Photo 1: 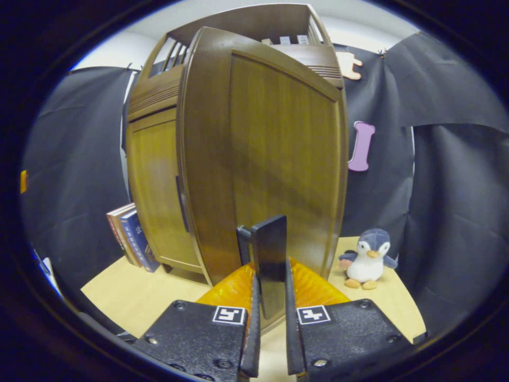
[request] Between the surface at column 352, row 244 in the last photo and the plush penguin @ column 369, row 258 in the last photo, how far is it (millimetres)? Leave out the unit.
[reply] 290
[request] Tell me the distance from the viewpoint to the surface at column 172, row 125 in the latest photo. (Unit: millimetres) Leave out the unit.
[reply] 337
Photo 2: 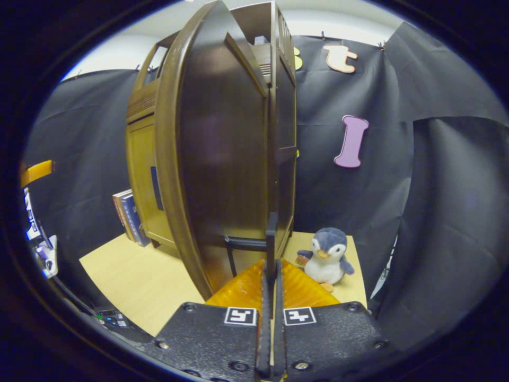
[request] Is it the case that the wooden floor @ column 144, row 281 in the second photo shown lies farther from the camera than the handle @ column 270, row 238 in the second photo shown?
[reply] Yes
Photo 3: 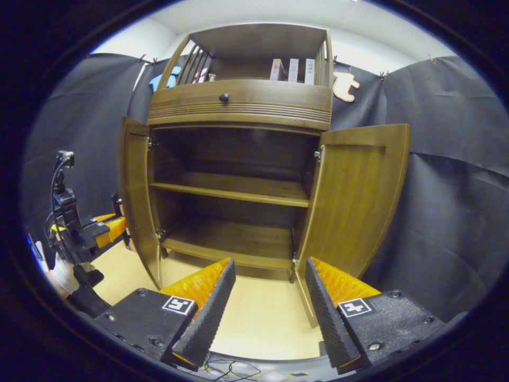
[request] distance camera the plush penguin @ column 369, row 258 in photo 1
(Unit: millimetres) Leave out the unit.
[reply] 369
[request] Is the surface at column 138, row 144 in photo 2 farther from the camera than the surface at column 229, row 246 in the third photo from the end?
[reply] Yes
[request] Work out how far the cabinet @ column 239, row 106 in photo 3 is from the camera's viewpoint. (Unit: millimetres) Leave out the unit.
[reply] 402
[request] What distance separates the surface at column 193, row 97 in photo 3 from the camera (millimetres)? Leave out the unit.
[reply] 407
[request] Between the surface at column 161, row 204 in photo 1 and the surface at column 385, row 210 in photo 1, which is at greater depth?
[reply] surface at column 385, row 210 in photo 1
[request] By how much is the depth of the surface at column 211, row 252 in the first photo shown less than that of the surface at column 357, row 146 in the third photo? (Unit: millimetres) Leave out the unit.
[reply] 88
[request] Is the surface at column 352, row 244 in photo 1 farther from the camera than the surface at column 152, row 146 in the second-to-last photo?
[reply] Yes
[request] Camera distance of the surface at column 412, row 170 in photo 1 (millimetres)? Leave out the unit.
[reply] 682
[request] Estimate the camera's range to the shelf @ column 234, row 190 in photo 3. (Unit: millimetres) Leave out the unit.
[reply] 530
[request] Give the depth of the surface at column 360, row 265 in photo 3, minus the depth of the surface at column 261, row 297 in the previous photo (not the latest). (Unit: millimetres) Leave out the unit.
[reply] 103
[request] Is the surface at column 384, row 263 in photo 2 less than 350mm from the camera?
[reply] No
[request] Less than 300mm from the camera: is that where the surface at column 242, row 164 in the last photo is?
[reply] No
